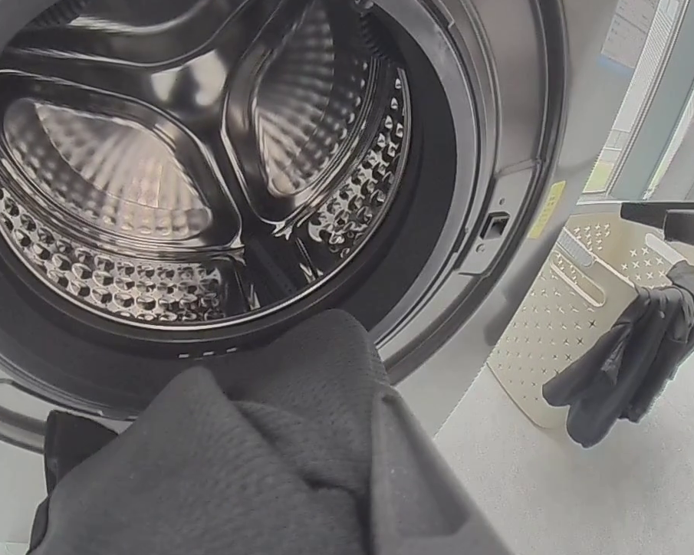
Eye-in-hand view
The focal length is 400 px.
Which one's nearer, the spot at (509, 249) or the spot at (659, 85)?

The spot at (509, 249) is the nearer one.

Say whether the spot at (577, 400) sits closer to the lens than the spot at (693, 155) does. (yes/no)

yes

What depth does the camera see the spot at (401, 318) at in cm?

32.0 centimetres.

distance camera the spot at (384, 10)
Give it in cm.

15.7 centimetres from the camera.

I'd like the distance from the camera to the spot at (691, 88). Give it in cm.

Maybe 128.7 centimetres.

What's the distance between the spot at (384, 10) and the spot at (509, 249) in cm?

roughly 22.9 centimetres

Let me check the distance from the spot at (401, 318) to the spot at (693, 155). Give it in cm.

Approximately 203.3 centimetres.

